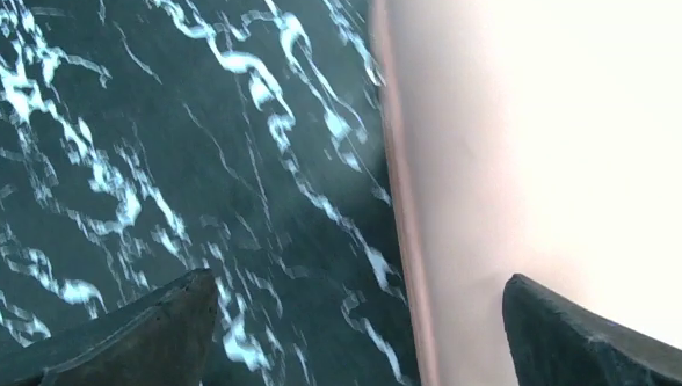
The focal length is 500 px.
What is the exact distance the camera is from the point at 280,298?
38.7 cm

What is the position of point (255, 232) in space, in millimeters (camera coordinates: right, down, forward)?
(-64, 30, 385)

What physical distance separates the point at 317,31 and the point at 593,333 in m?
0.32

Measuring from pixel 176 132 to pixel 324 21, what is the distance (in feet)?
0.45

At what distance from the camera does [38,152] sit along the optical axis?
1.298ft

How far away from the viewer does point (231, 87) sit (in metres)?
0.38

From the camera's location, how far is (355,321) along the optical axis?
1.256 feet

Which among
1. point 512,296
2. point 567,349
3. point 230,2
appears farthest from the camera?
point 230,2

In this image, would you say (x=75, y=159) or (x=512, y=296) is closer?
(x=512, y=296)

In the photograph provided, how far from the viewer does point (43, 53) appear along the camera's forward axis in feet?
1.28

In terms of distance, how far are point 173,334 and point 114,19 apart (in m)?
0.34

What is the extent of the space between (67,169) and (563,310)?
0.39 m

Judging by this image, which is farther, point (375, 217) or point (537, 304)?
point (375, 217)

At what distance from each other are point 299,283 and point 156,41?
209 mm

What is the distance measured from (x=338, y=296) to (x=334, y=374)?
0.06m

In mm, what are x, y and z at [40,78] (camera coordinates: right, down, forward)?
(-226, -86, 391)

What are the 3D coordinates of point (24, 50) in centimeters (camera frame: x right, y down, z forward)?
(-23.6, -10.6, 39.1)

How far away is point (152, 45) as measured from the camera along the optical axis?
1.250 ft

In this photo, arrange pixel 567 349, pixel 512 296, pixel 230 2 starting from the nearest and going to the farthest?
pixel 567 349 < pixel 512 296 < pixel 230 2

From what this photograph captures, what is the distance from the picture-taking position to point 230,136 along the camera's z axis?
381 millimetres

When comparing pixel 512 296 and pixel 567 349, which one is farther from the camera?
pixel 512 296

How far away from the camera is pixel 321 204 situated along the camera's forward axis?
14.89 inches

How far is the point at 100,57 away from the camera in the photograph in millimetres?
385
